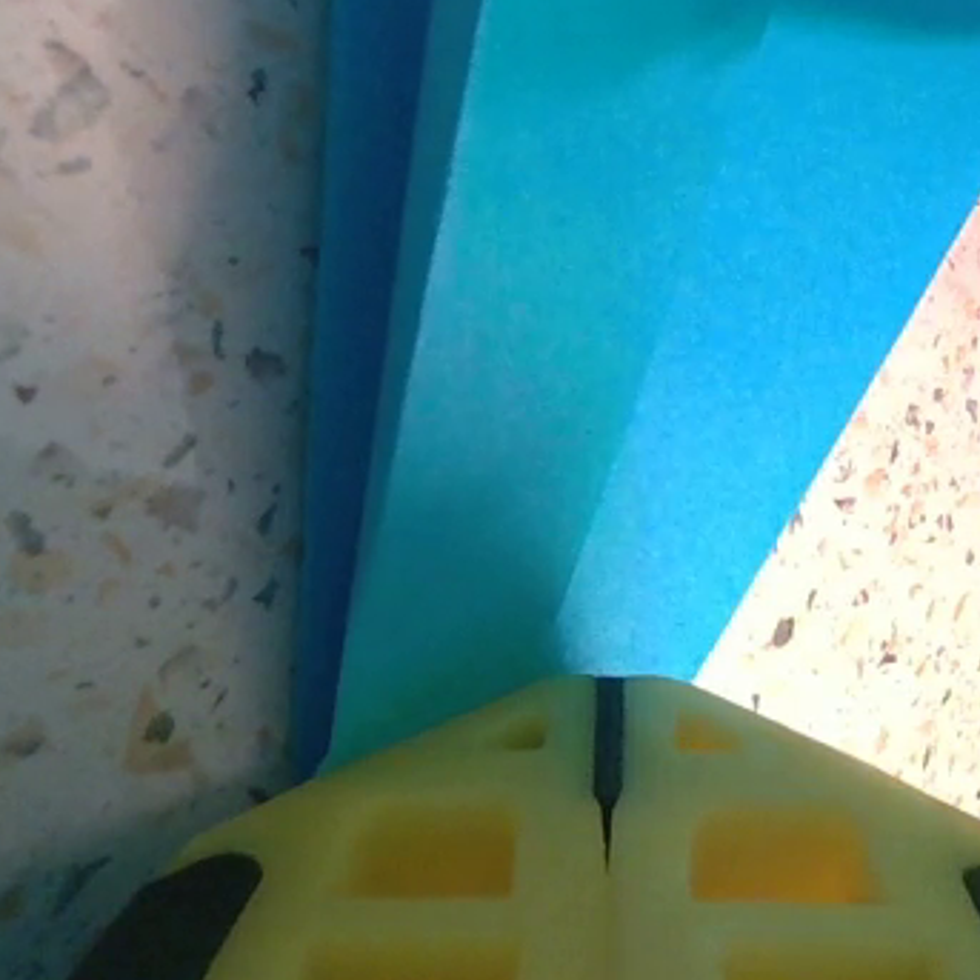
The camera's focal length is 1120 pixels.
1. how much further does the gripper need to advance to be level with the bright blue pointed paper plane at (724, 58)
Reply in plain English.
The approach-axis offset between the TCP and the bright blue pointed paper plane at (724, 58) is 20 mm.
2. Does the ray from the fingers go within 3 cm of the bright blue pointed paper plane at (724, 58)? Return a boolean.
False
